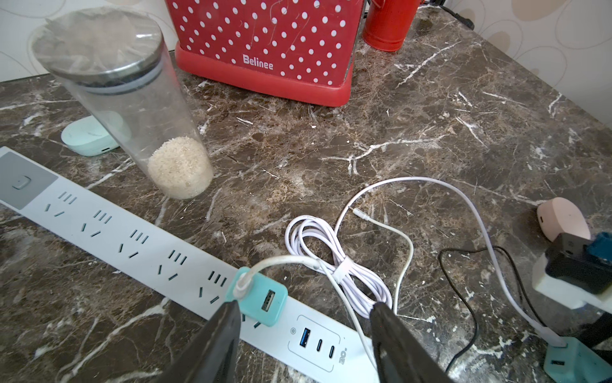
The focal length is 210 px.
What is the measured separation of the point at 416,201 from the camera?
0.29 m

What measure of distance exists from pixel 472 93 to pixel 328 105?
31.0 centimetres

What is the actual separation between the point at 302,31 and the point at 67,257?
1.115 ft

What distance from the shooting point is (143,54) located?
131mm

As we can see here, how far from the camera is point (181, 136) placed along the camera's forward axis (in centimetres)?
19.3

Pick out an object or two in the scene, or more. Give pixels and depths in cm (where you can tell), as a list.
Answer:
- coiled white cable (345, 265)
- mint case (90, 139): 24.8 cm
- pink headset case (562, 221)
- white power strip (116, 232): 19.9 cm

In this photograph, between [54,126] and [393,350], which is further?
[54,126]

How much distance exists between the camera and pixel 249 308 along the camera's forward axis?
0.14 meters

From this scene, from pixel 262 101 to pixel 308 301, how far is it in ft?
0.91

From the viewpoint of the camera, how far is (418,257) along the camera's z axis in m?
0.25

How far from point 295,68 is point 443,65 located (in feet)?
1.17

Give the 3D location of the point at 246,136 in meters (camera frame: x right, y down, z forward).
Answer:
(-0.081, -0.074, 0.307)

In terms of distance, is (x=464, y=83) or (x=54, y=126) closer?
(x=54, y=126)

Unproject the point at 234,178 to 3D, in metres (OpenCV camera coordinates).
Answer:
(-0.088, -0.015, 0.274)

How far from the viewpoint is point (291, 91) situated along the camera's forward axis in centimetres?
32.2

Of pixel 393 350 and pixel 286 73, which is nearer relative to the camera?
pixel 393 350

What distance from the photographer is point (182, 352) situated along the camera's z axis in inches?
2.58

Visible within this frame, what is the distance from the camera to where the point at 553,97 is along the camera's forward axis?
0.44 meters
